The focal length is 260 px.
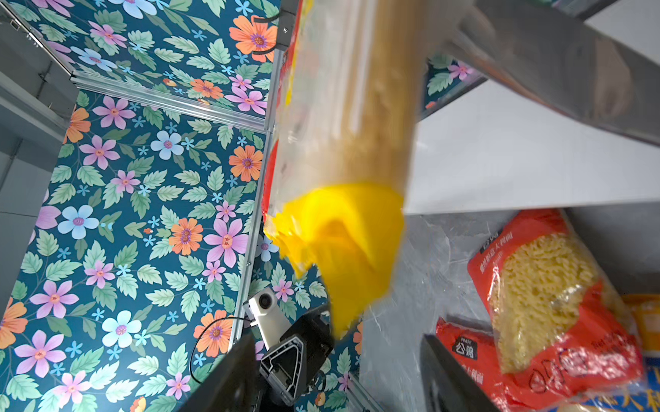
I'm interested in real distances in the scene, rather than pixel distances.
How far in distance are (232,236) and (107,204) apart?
35.1 centimetres

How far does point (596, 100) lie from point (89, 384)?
104.5 centimetres

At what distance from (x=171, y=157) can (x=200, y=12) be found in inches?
17.81

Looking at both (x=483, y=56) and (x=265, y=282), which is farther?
(x=265, y=282)

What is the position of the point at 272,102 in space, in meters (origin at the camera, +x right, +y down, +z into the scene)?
(-0.161, -0.276, 0.719)

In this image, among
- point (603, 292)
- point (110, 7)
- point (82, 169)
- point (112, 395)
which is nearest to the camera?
point (603, 292)

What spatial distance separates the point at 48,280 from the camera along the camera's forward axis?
0.684 metres

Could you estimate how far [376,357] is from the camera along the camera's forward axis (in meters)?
0.723

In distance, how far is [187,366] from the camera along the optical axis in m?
0.741

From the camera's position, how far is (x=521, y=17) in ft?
0.310

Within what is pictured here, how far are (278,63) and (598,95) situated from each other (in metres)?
0.575

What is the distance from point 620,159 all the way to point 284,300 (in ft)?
2.696

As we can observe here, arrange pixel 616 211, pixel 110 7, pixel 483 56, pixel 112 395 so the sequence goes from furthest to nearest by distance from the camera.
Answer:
pixel 112 395
pixel 110 7
pixel 616 211
pixel 483 56

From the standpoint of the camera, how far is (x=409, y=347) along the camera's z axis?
0.594m

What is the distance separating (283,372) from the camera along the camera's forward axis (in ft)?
0.238

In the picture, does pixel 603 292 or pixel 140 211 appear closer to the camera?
pixel 603 292

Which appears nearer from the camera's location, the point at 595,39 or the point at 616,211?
the point at 595,39

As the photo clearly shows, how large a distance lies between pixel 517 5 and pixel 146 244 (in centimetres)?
91.8

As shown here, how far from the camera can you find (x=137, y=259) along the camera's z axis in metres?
0.747

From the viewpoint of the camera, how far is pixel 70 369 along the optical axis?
2.199 ft

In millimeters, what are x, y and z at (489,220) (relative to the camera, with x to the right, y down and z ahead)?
(279, 24, 441)

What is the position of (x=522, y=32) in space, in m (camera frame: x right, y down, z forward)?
(0.075, -0.064, 0.097)

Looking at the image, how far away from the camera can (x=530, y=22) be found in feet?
0.316
